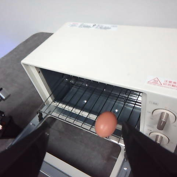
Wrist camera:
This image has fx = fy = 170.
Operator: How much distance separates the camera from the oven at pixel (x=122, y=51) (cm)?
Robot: Estimated at 35 centimeters.
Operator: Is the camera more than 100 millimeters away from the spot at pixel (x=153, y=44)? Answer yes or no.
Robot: Yes.
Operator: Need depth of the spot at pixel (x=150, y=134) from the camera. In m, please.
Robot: 0.34 meters or so.
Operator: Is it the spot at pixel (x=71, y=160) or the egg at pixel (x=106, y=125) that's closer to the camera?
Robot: The egg at pixel (x=106, y=125) is in front.
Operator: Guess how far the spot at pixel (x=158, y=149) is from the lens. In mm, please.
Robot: Roughly 82 millimeters.
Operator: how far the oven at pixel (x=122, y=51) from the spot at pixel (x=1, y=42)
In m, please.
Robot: It comes to 1.16 meters.
